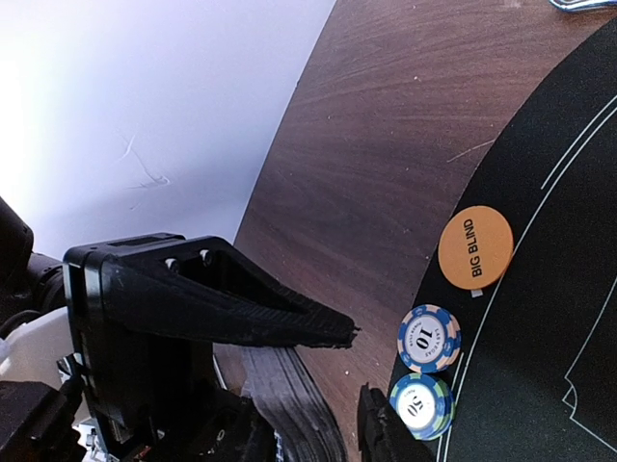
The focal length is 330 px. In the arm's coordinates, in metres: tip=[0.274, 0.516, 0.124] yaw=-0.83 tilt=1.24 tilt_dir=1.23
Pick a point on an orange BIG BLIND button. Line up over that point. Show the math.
Orange BIG BLIND button: at (476, 243)
Where the gripper would land: (477, 391)
Error right in the image ≈ 0.020 m
Error up in the image ≈ 0.079 m
Image right, in the arm's axes = (cos(yaw), sin(yaw)) = (cos(-0.83), sin(-0.83)) = (0.675, -0.738)
Image up, in the arm's axes = (-sin(yaw), cos(yaw)) = (0.738, 0.675)
Move = error right × image right + error up × image up = 0.020 × (0.675, -0.738) + 0.079 × (0.738, 0.675) = (0.072, 0.039) m
Target = tip + move = (0.274, 0.516) + (0.072, 0.039) = (0.346, 0.555) m
Distance to move = √(0.072² + 0.039²) = 0.082 m
Already lined up (within 0.02 m)? 0.082 ≥ 0.02, so no
